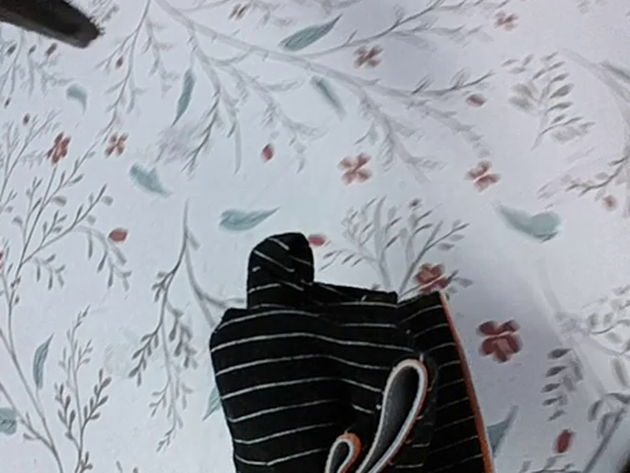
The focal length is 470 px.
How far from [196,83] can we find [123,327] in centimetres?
13.2

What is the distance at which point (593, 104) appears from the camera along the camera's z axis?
187 millimetres

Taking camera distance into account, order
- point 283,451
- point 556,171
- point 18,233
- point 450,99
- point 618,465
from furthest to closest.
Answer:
point 18,233 > point 450,99 > point 556,171 > point 618,465 > point 283,451

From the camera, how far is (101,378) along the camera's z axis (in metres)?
0.20

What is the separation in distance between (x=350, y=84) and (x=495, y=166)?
0.08 meters

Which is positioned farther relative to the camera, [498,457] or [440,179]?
[440,179]

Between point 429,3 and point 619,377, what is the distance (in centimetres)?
20.1

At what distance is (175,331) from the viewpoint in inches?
7.72

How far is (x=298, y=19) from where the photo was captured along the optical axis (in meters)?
0.24

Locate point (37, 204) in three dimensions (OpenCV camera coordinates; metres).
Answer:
(-0.160, -0.020, 0.240)

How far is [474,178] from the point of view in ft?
0.62

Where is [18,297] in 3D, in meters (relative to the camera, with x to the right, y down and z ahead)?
(-0.164, 0.032, 0.224)

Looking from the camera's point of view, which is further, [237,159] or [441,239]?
[237,159]

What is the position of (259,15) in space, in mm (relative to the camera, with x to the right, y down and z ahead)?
(-31, -125, 246)

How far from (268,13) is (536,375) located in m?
0.23

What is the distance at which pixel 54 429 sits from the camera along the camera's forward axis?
19.5 centimetres

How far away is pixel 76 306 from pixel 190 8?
187mm

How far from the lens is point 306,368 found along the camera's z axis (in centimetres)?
9.2

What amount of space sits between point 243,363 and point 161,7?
0.26m

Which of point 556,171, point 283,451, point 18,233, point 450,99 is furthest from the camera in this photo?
point 18,233

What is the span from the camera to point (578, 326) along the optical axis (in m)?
0.16

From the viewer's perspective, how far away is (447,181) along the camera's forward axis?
7.52 inches

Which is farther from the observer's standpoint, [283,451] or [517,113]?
[517,113]
